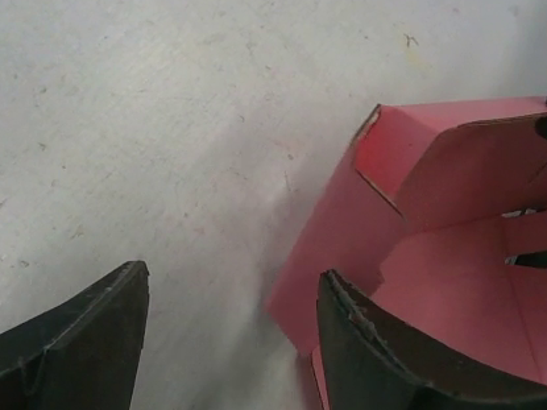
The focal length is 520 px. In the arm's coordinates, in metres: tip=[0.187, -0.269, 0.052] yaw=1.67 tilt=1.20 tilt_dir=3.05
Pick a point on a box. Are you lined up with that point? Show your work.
Box: at (461, 253)
Where the gripper would land, going straight down: (184, 293)
Offset right in the picture: about 0.118 m
Offset up in the picture: about 0.023 m
Picture right, in the arm's axes = (cos(yaw), sin(yaw)) = (cos(1.67), sin(1.67)) = (-0.099, 0.995)
Picture up, in the arm's axes = (-sin(yaw), cos(yaw)) = (-0.995, -0.099)
Move = offset right * picture right + offset up * picture up = 0.118 * (-0.099, 0.995) + 0.023 * (-0.995, -0.099) = (-0.035, 0.115) m
Goal = tip + move = (0.187, -0.269) + (-0.035, 0.115) = (0.152, -0.154) m
Distance to move = sqrt((-0.035)^2 + 0.115^2) = 0.120 m
Lined up (within 0.02 m)? 0.120 >= 0.02, so no
